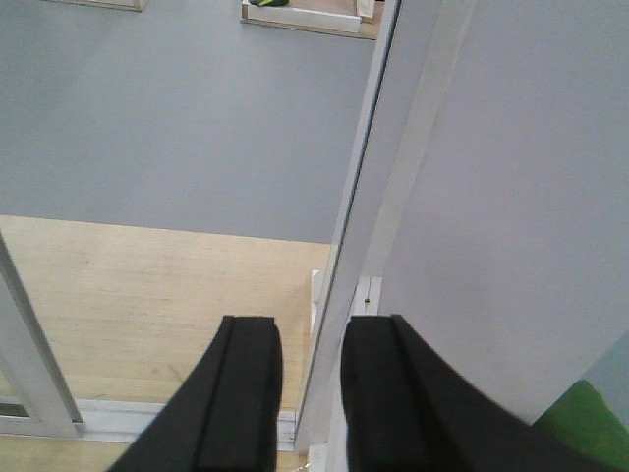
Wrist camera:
**Question:** Is pixel (87, 232) more distant from the camera than 110 inches?
**Answer:** no

**Question:** 110 inches — is pixel (281, 136) closer than that to the camera?
**Answer:** yes

**Question:** Tell me the distance between the camera and pixel (447, 367). Measure in inches.
**Answer:** approx. 3.8 inches

**Question:** Find the distance between pixel (281, 136) and pixel (46, 388). Measure in inches.
**Answer:** approx. 48.8 inches

**Question:** Give the depth of pixel (120, 295) relative to the camera. Measure in inches.
**Answer:** approx. 48.7 inches

**Question:** Depth of pixel (485, 179) from the viewer (inches)?
**Answer:** approx. 20.9 inches

